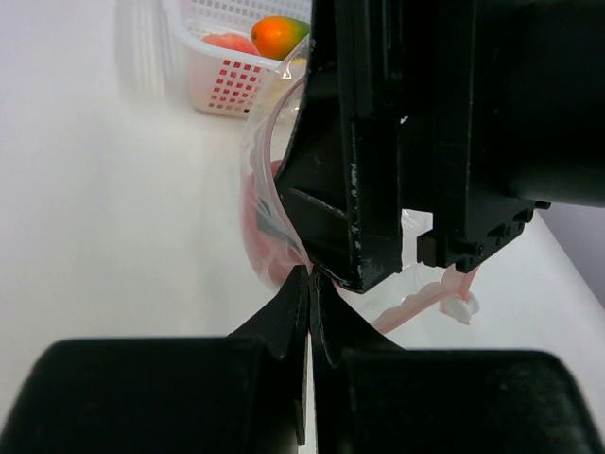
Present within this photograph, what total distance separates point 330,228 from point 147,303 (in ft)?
0.69

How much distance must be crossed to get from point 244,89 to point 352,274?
13.29 inches

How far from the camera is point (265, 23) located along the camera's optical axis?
1.643 ft

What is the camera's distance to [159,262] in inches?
12.17

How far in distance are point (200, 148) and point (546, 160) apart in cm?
36.3

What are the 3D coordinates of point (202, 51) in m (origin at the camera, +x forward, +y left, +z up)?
(0.334, 0.095, 0.160)

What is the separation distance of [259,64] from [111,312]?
0.26 meters

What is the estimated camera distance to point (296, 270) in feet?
0.45

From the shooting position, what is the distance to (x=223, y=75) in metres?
0.37

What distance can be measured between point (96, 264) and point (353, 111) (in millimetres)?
269

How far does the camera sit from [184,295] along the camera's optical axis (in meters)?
0.30

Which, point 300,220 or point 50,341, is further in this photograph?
point 50,341

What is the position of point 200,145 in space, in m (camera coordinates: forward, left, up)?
(0.403, 0.117, 0.090)

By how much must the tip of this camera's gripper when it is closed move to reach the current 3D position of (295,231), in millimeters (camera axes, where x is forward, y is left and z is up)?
(-4, 6, 18)

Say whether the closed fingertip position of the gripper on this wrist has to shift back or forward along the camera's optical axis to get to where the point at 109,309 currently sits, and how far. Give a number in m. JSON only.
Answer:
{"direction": "forward", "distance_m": 0.123}

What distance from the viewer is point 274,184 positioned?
0.15 metres

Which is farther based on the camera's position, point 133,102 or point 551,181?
point 133,102

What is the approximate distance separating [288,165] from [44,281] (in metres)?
0.23

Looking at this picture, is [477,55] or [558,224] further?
[558,224]

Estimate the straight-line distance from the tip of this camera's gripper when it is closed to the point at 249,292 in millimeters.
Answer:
189

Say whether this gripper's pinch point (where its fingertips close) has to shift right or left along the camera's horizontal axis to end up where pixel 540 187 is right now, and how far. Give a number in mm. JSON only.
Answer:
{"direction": "right", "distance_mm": 61}

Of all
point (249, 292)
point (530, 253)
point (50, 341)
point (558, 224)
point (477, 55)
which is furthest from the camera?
point (558, 224)

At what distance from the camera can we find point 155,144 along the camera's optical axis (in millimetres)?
379

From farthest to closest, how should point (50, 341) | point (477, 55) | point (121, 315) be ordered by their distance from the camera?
point (121, 315), point (50, 341), point (477, 55)

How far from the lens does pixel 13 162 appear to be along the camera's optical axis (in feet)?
1.01

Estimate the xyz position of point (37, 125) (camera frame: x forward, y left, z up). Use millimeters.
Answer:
(336, 249, 94)

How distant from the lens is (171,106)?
0.42 meters
